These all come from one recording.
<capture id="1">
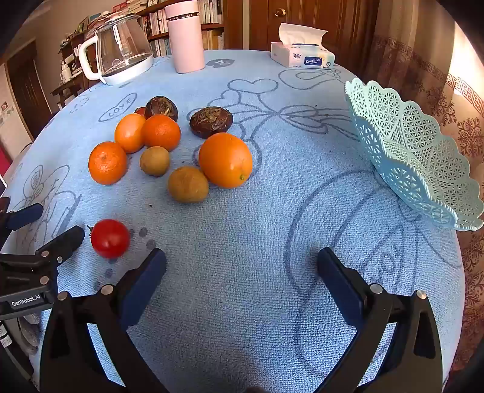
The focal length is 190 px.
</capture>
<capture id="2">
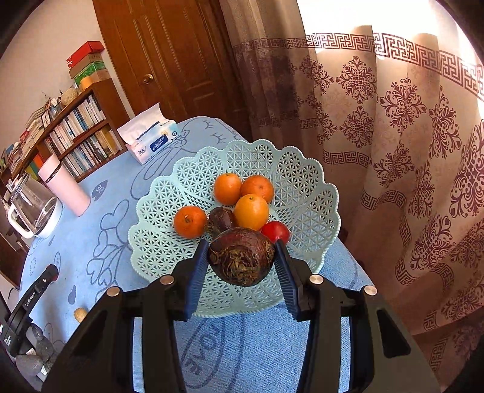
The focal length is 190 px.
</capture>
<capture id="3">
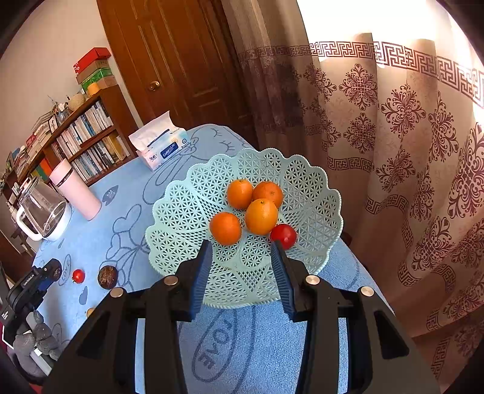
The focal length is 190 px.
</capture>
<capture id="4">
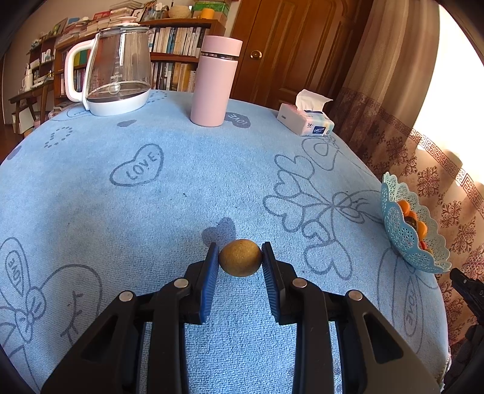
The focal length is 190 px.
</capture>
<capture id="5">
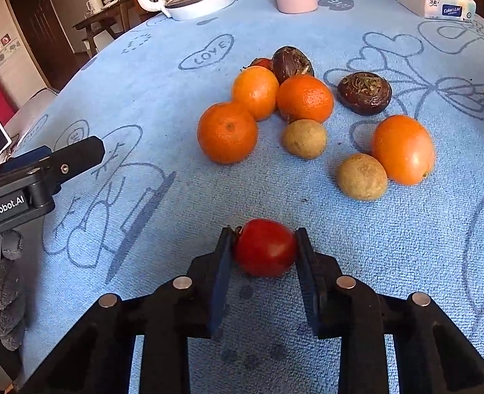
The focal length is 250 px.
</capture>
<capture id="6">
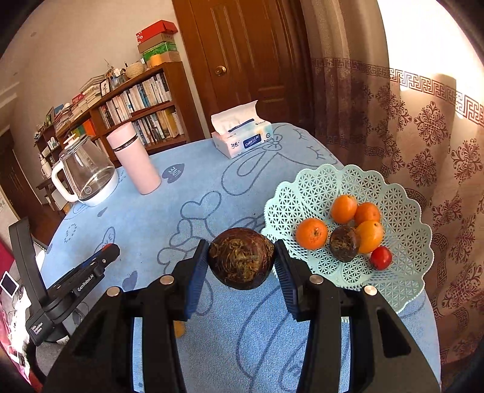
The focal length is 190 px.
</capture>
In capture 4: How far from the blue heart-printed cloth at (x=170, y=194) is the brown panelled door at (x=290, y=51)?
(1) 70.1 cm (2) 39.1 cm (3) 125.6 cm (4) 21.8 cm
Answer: 3
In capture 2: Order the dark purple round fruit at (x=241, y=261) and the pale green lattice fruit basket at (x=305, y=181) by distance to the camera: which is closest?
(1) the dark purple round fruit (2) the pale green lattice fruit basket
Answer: 1
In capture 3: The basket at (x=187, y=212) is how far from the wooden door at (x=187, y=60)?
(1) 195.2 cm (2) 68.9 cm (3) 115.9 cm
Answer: 3
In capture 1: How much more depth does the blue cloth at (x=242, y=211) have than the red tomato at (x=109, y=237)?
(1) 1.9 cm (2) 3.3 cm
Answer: 2
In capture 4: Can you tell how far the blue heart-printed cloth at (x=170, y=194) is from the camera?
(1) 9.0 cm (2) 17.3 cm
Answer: 2
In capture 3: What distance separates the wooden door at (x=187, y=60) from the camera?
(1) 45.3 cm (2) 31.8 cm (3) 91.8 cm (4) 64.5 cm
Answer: 3
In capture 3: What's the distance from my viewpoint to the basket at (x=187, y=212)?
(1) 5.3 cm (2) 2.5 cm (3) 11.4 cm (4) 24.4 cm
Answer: 4
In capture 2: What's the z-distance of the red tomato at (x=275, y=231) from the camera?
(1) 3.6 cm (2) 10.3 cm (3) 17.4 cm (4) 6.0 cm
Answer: 3
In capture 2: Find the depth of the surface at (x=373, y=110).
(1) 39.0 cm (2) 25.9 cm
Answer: 1
